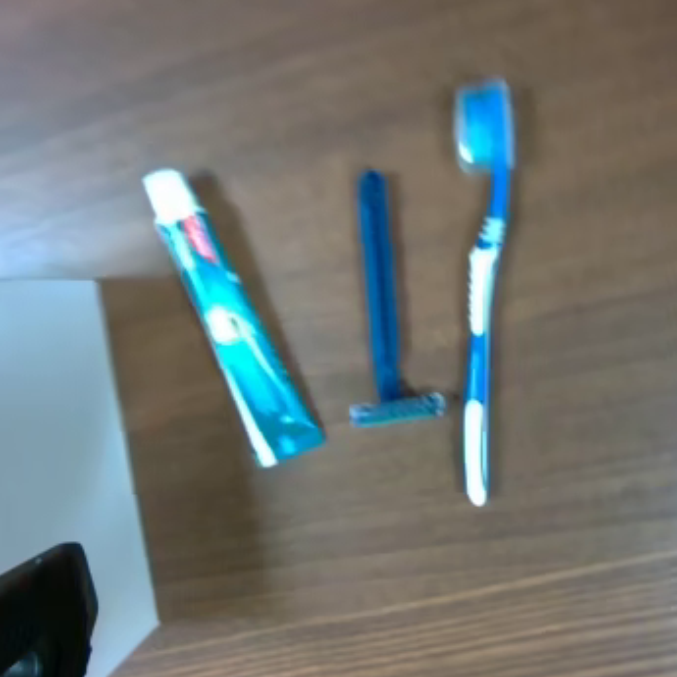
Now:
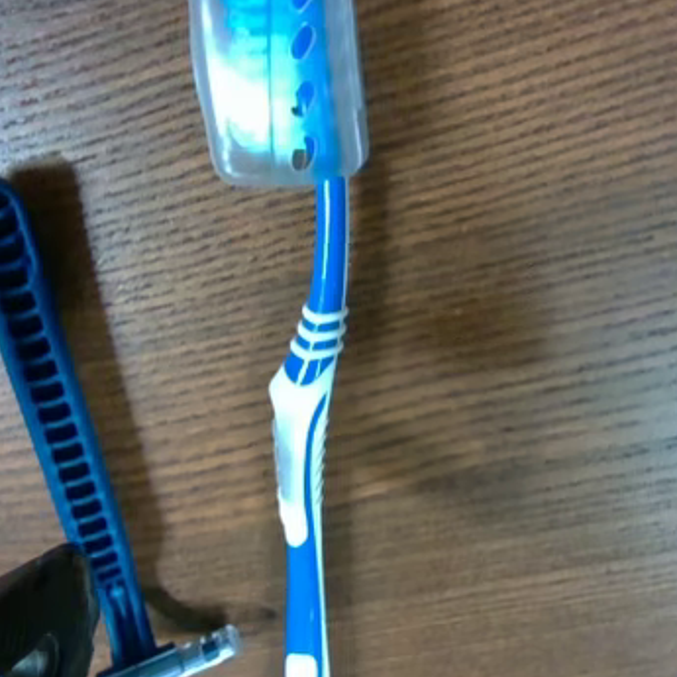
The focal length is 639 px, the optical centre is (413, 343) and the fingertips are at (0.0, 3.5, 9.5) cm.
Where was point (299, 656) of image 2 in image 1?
[473, 401]
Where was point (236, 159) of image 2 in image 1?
[467, 151]
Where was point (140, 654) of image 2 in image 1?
[393, 404]
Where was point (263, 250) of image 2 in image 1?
[469, 206]
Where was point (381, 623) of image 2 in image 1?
[514, 402]
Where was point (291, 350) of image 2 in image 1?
[480, 237]
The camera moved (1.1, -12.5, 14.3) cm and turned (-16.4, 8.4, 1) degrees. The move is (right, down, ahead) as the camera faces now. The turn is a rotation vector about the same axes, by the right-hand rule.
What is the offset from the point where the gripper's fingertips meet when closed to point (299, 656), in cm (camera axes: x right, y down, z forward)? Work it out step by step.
Match in image 1: (473, 401)
Lens distortion: small
Without the rotation = (473, 401) rotated by (16.4, -8.4, -1) degrees = (378, 216)
Disparity in y = 216 − 656 = -440 px
Pixels from centre = 216 − 343 = -127 px
Depth = (focal length × move down − pixels from centre × move ahead) ÷ disparity = (639 × (-12.5) − (-127) × 14.3) ÷ (-440) = (-7987.5 − (-1816.1)) ÷ (-440) = -6171.4 ÷ (-440) = 14.0 cm
Right of the camera = (x − centre x) × depth ÷ focal length = (299 − 413) × 14.0 ÷ 639 = -2.5 cm
Down from the camera = (y − centre y) × depth ÷ focal length = (656 − 343) × 14.0 ÷ 639 = 6.9 cm
From the fingertips = (right, down, depth) − fingertips = (-2.5, 6.9, 14.0) − (0.0, 3.5, 9.5) = (-2.5, 3.4, 4.5) cm
Would closing now pinch that exact spot? no
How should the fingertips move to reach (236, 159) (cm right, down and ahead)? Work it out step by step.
Match in image 1: (467, 151)
Lens distortion: small
Without the rotation = (467, 151) rotated by (16.4, -8.4, -1) degrees = (368, -74)
Disparity in y = -74 − 159 = -233 px
Pixels from centre = -74 − 343 = -417 px
Depth = (focal length × move down − pixels from centre × move ahead) ÷ disparity = (639 × (-12.5) − (-417) × 14.3) ÷ (-233) = (-7987.5 − (-5963.1)) ÷ (-233) = -2024.4 ÷ (-233) = 8.7 cm
Right of the camera = (x − centre x) × depth ÷ focal length = (236 − 413) × 8.7 ÷ 639 = -2.4 cm
Down from the camera = (y − centre y) × depth ÷ focal length = (159 − 343) × 8.7 ÷ 639 = -2.5 cm
From the fingertips = (right, down, depth) − fingertips = (-2.4, -2.5, 8.7) − (0.0, 3.5, 9.5) = (-2.4, -6.0, -0.8) cm
Would closing now pinch that exact spot? no
